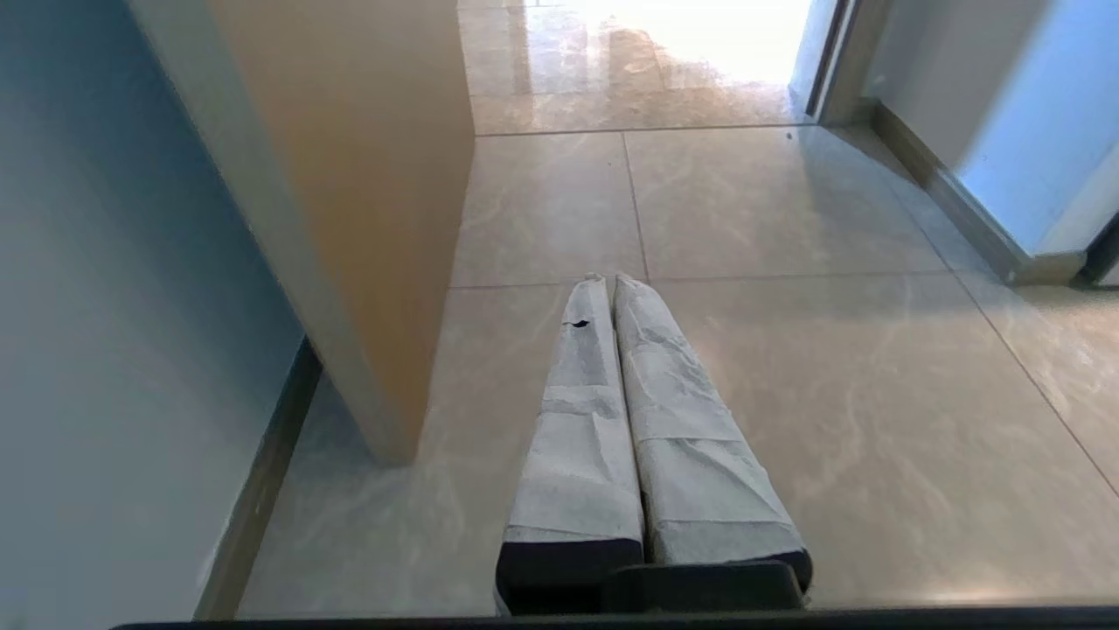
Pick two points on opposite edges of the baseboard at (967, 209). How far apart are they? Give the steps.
True size ≈ 48.2 cm
Opposite edges: (898, 159), (1067, 283)
Size in pixels = √((1067 - 898)² + (283 - 159)²) = 210 px
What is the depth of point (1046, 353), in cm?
98.2
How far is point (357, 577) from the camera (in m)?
0.758
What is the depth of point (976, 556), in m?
0.749
